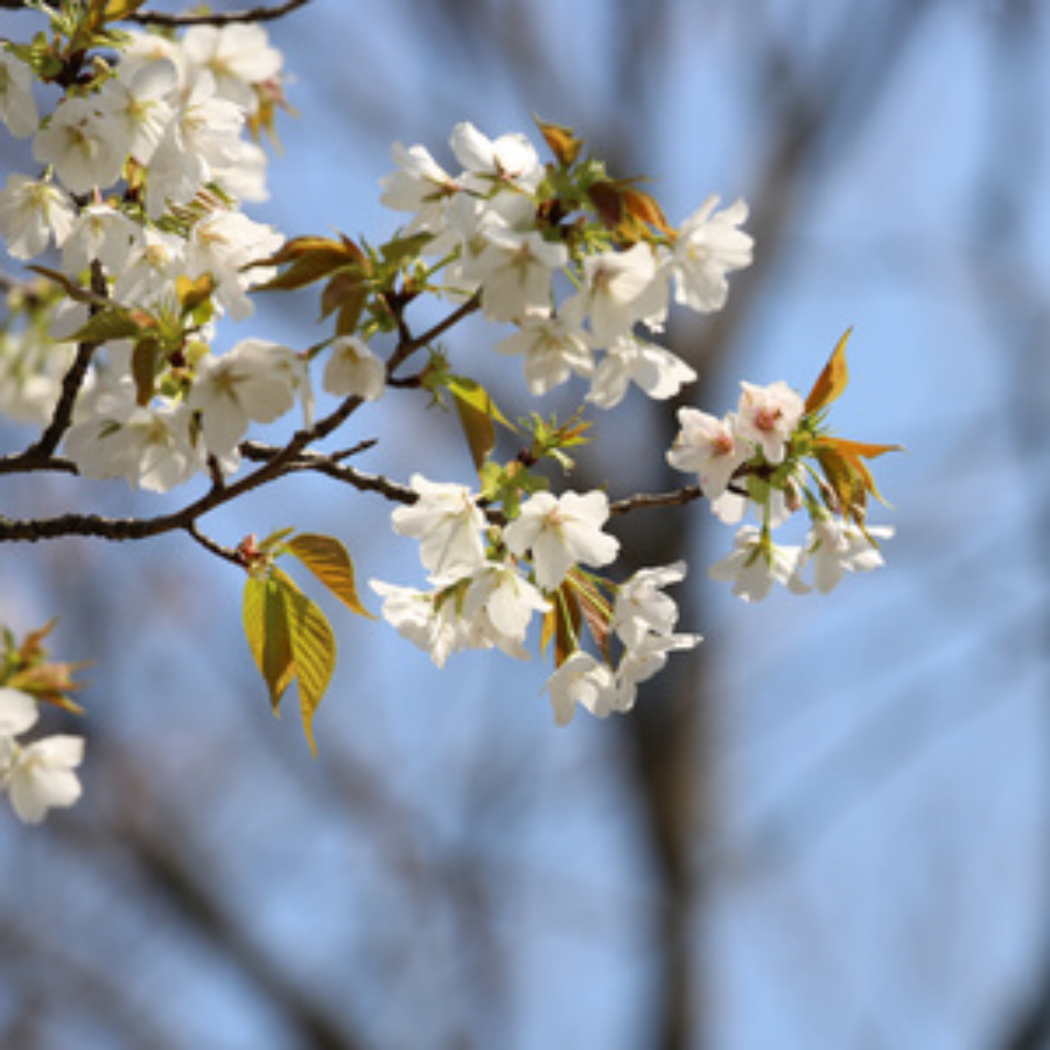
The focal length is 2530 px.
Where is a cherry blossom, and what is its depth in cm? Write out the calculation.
Pixel: (561, 533)
Edge pixels: (509, 544), (600, 526)
Apparent size = √((600 - 509)² + (544 - 526)²) = 93 px
Physical size ≈ 3.0 cm
Depth = focal length × physical size / apparent size = 2530 × 3.0 / 93 = 81.6 cm
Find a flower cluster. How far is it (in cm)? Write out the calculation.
Pixel: (572, 246)
Edge pixels: (397, 169), (719, 309)
Apparent size = √((719 - 397)² + (309 - 169)²) = 351 px
Physical size ≈ 11.0 cm
Depth = focal length × physical size / apparent size = 2530 × 11.0 / 351 = 79.3 cm
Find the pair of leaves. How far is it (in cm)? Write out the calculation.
Pixel: (295, 617)
Edge pixels: (302, 533), (313, 754)
Apparent size = √((313 - 302)² + (754 - 533)²) = 221 px
Physical size ≈ 7.4 cm
Depth = focal length × physical size / apparent size = 2530 × 7.4 / 221 = 84.7 cm
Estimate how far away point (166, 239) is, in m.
0.853
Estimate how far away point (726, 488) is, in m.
0.851
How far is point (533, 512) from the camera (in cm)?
82.0
